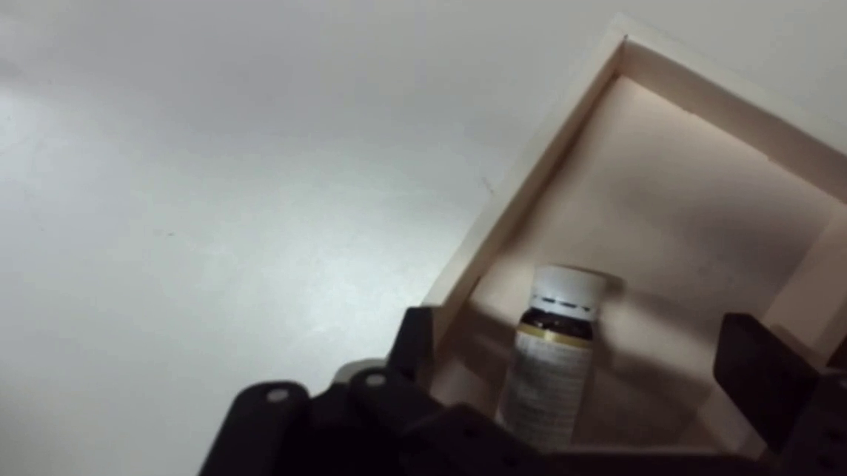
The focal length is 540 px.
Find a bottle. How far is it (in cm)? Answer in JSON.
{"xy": [551, 365], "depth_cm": 16.2}
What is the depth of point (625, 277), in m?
0.177
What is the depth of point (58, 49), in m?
0.212
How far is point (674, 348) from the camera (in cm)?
17.3
